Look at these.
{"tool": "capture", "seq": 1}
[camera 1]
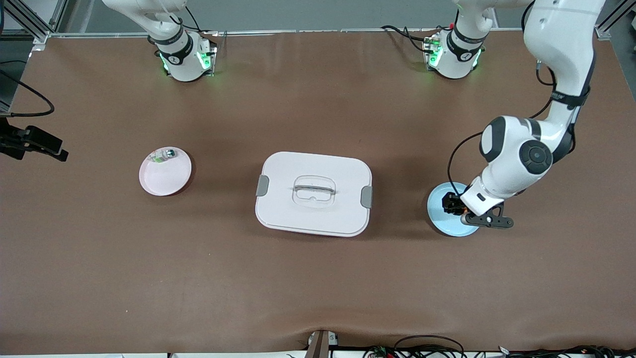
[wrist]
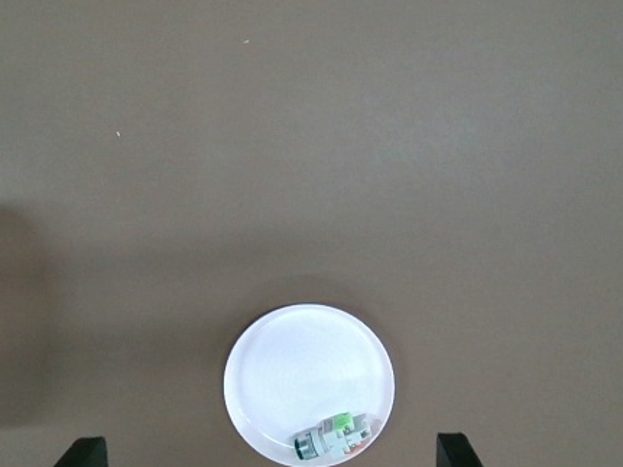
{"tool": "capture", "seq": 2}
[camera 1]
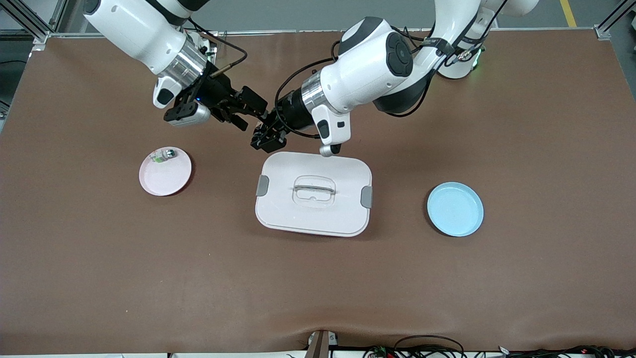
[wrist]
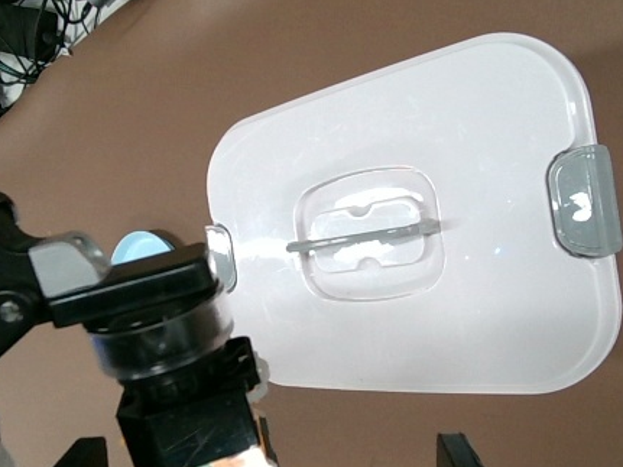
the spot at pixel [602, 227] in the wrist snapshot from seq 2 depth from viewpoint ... 12.8 inches
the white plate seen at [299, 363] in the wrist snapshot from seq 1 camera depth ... 24.0 inches
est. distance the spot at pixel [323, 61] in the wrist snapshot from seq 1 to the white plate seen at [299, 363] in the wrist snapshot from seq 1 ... 12.7 inches
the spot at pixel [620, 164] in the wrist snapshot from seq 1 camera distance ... 23.2 inches
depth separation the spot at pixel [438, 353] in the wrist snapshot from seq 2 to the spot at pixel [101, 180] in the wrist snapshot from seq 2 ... 18.9 inches
